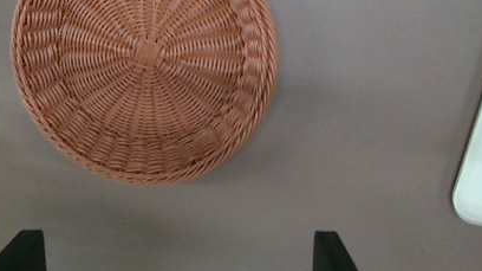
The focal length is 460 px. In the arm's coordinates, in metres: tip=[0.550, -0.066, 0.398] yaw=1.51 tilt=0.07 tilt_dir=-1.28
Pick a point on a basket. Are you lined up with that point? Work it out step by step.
Basket: at (145, 50)
Spot straight below the gripper: (225, 74)
Error right in the picture: about -0.093 m
Error up in the picture: about 0.029 m
Picture right, in the arm's axes = (cos(yaw), sin(yaw)) = (cos(1.51), sin(1.51)) = (0.061, 0.998)
Picture up, in the arm's axes = (-sin(yaw), cos(yaw)) = (-0.998, 0.061)
Move = error right * picture right + error up * picture up = -0.093 * (0.061, 0.998) + 0.029 * (-0.998, 0.061) = (-0.035, -0.091) m
New position = tip + move = (0.550, -0.066) + (-0.035, -0.091) = (0.515, -0.157) m
Length of the move = sqrt((-0.035)^2 + (-0.091)^2) = 0.097 m
Lined up (within 0.02 m)? 0.097 >= 0.02, so no
